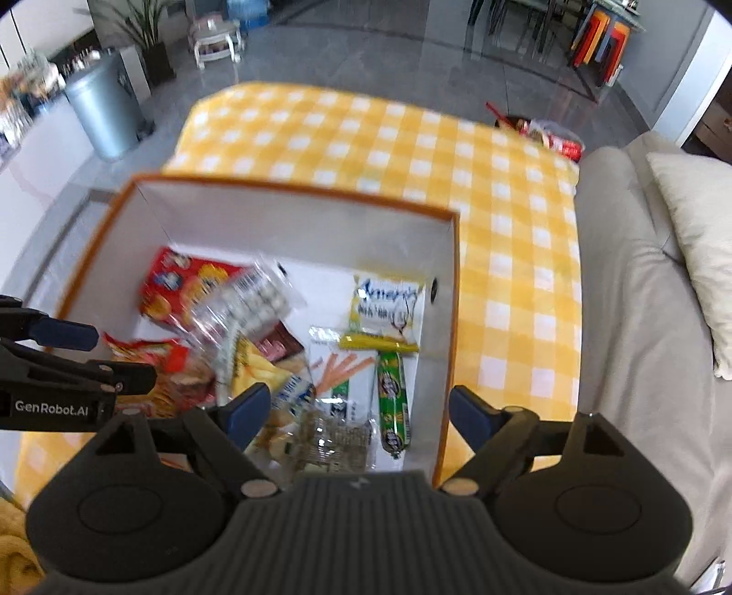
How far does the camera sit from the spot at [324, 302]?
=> 33.3 cm.
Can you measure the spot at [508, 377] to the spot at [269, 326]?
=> 23.3 cm.
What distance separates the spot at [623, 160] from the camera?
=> 53.9 cm.
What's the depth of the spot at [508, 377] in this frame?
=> 31.0 cm.
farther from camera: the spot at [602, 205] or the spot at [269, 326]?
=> The spot at [602, 205].
